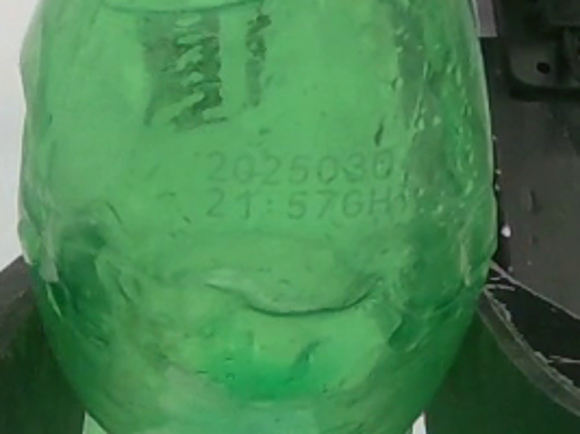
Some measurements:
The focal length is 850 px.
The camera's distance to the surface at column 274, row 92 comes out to 8.0 cm.
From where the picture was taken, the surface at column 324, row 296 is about 8.9 cm away.
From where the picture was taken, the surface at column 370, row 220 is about 8.7 cm away.
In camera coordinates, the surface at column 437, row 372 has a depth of 10.9 cm.
